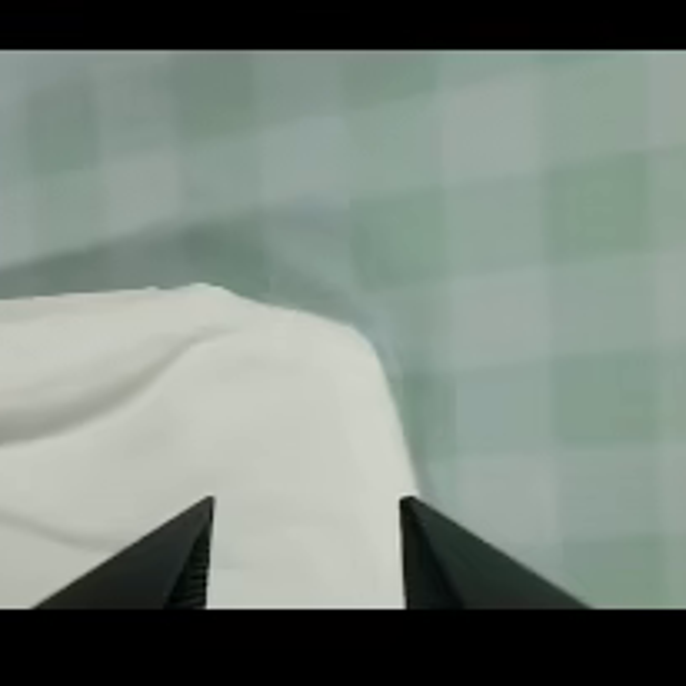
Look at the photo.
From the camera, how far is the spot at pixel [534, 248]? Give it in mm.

Roughly 329 millimetres from the viewpoint.

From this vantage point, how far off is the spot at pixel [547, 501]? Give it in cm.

33.9 centimetres or so.

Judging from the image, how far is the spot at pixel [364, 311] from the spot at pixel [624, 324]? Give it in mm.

My estimate is 110 millimetres.

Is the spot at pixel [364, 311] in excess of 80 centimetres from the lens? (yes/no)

No

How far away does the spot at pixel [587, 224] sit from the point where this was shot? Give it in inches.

Depth: 12.8 inches.

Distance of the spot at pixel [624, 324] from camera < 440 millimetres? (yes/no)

Yes

